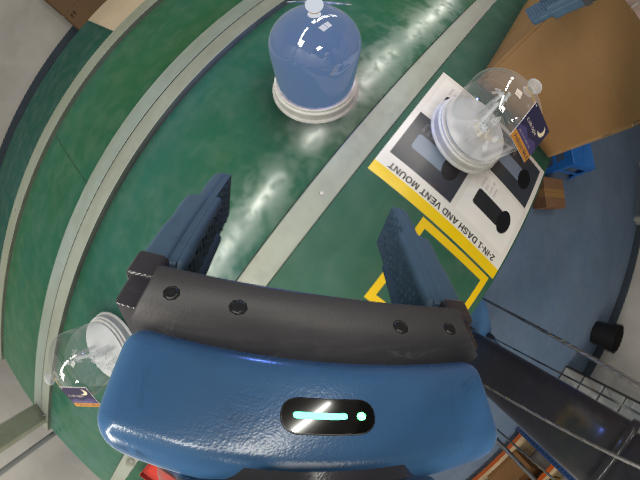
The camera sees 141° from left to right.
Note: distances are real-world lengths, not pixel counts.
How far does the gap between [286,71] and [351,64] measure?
92mm

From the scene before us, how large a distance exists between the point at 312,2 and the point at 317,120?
222 mm

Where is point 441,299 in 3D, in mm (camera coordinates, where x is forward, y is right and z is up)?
(93, 48, -24)

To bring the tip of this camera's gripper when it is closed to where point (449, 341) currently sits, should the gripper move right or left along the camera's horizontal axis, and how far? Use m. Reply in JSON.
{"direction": "right", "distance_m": 0.044}

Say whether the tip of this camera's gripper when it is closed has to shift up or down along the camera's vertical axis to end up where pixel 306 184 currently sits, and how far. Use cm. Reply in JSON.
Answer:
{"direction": "up", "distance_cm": 7.7}

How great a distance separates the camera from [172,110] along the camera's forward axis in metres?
0.44

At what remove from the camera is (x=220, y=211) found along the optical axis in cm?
12.6

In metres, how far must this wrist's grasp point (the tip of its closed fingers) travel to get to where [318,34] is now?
0.26

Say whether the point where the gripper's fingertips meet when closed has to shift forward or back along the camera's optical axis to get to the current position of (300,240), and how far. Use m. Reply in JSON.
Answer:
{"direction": "forward", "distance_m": 0.280}

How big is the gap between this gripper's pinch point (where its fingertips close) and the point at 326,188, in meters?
0.29

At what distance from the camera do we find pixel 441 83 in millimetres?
433

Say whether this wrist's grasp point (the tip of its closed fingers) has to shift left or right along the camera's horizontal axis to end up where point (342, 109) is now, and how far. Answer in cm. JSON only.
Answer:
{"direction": "right", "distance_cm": 4.6}

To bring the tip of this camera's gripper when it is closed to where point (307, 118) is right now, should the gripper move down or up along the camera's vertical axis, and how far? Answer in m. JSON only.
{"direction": "up", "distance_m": 0.197}

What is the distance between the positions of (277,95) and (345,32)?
18.5 cm

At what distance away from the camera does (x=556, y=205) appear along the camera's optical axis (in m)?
1.07

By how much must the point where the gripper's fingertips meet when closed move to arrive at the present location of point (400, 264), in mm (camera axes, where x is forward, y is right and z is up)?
(-25, 47, -30)

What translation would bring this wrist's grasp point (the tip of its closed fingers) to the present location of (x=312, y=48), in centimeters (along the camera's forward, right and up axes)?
(11.3, -0.3, 22.4)

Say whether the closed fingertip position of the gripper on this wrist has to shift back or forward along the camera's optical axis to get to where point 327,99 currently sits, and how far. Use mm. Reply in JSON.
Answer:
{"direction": "forward", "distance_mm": 223}

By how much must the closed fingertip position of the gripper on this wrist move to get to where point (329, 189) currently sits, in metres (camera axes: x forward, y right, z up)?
(0.280, 0.022, 0.067)

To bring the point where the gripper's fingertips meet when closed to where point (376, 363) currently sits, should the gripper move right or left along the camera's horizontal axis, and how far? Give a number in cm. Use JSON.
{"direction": "right", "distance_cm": 2.0}
